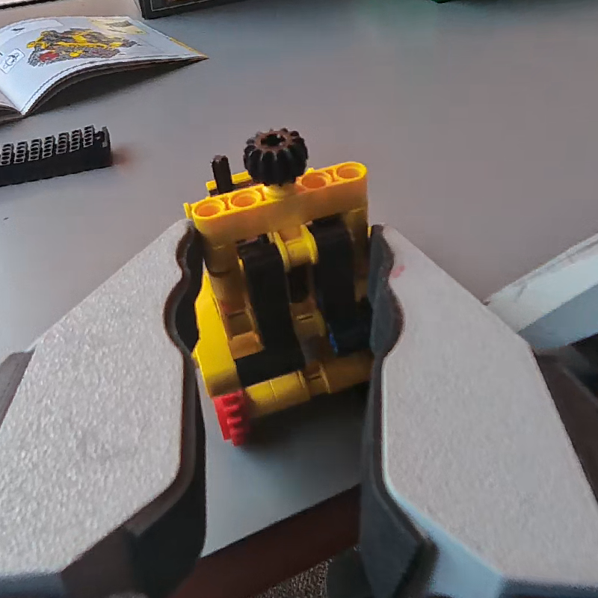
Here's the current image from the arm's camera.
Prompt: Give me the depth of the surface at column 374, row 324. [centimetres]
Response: around 11.0 centimetres

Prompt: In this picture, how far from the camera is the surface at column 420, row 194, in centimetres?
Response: around 25.2 centimetres

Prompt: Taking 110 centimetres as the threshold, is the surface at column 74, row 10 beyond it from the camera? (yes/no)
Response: no

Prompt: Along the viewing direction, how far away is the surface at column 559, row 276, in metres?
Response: around 0.145 metres

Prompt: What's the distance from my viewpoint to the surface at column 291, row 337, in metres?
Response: around 0.145 metres

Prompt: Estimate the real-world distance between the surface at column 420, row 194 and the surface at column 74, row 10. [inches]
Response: around 13.9 inches

